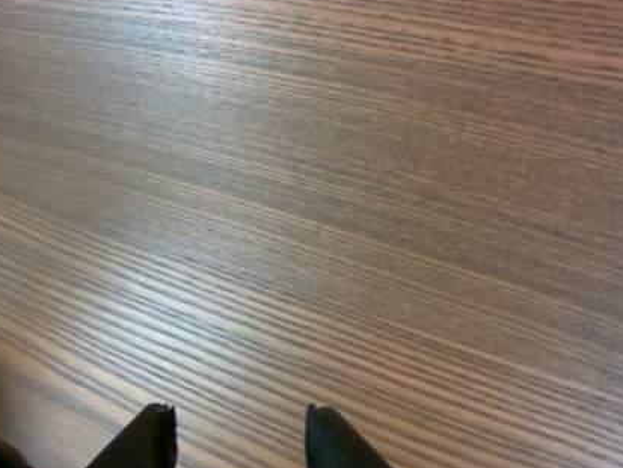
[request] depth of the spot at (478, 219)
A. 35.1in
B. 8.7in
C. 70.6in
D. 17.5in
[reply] B. 8.7in
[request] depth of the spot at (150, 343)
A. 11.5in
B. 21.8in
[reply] A. 11.5in
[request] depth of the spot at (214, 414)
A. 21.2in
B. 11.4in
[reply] B. 11.4in
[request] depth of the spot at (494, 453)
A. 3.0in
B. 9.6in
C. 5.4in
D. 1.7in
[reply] B. 9.6in
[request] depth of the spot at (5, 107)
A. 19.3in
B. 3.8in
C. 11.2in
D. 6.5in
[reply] C. 11.2in
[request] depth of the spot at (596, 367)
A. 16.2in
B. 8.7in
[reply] B. 8.7in
